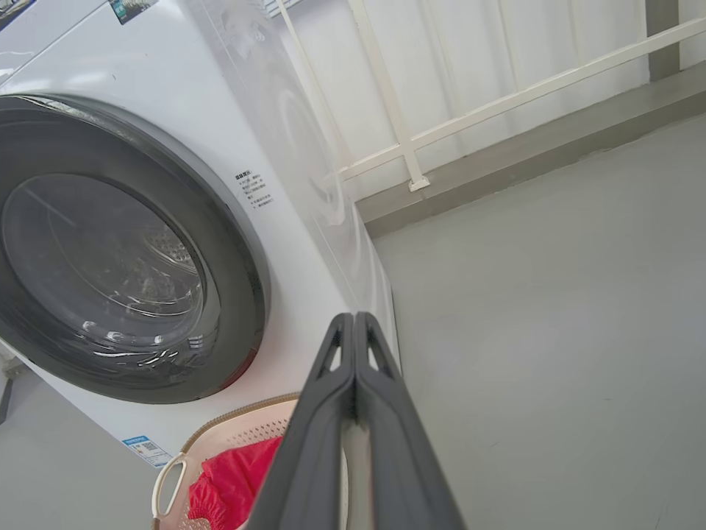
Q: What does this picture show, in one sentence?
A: It shows a tilted view of a white front-loading washing machine beside a railing, with a basket of red fabric below it and your gripper in the foreground.
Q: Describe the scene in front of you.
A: A white front-loading washing machine with a dark round door stands on a smooth grey floor, with a light-coloured basket holding red fabric in front of it. Behind it, a cream metal railing runs along a white wall above a low grey ledge. The tips of your gripper reach in from the bottom of the view.
Q: Let me know the depth of pixel (41, 266). Use a full sentence.
A: From where the picture was taken, pixel (41, 266) is about 53.2 cm away.
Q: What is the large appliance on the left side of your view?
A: A front-loading washing machine
